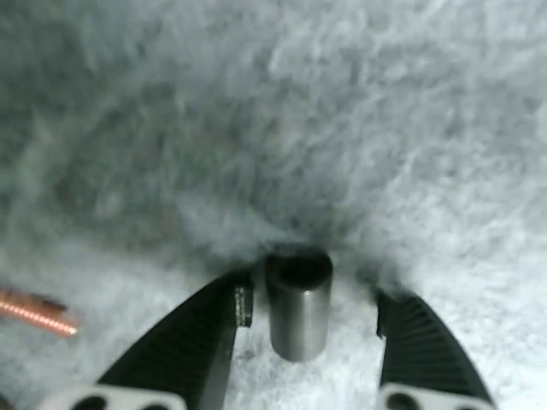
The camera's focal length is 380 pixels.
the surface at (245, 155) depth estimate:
0.094 metres.
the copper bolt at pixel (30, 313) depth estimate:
0.124 metres.
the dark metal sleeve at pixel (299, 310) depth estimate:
0.110 metres.
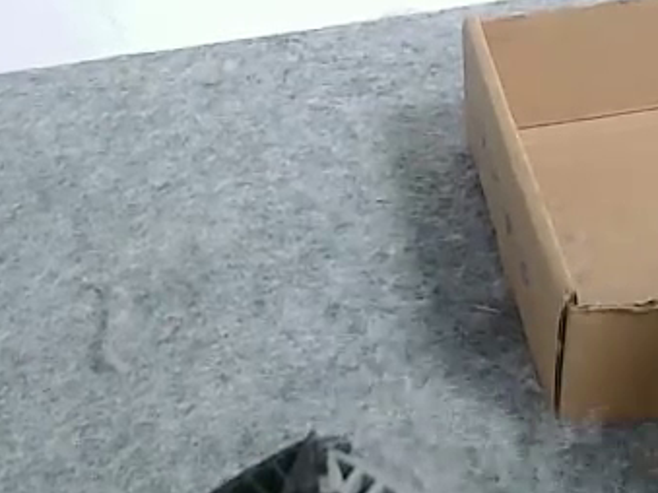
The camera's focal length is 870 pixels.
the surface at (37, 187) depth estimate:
0.374 metres.
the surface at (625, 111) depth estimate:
0.348 metres.
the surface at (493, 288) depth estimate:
0.287 metres.
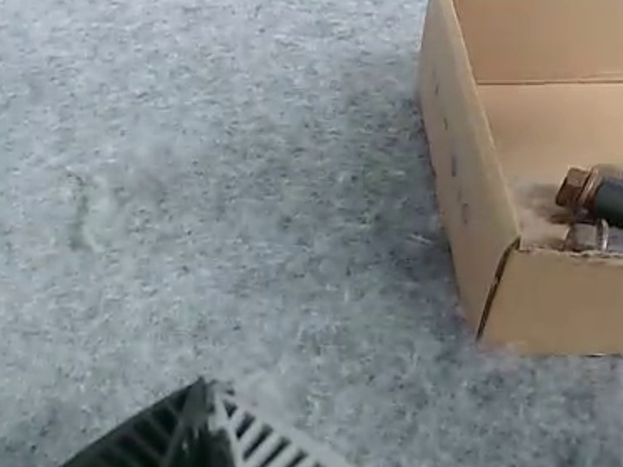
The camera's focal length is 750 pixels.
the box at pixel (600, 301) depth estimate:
0.221 metres.
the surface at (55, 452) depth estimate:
0.211 metres.
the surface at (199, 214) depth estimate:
0.287 metres.
